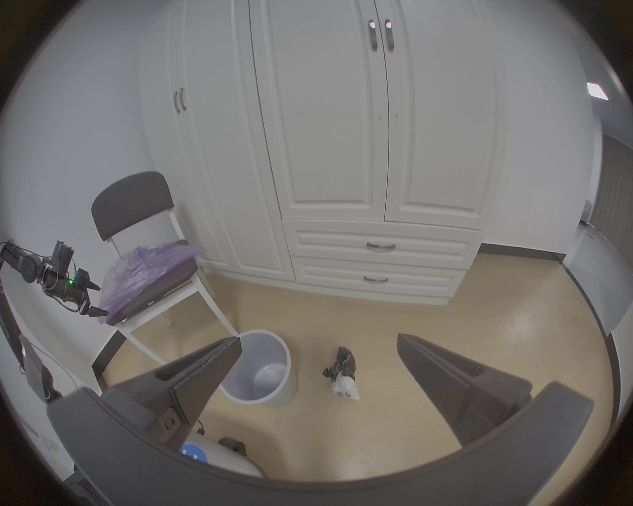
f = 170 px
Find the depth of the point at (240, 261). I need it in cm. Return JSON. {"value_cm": 93.2}
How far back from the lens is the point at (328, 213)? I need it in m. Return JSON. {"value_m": 0.616}
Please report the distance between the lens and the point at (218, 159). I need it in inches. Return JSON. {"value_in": 23.2}
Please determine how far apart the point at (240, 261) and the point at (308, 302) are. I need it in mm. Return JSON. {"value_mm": 449}
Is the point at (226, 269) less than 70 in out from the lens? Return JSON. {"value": true}
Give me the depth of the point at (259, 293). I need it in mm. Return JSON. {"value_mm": 967}
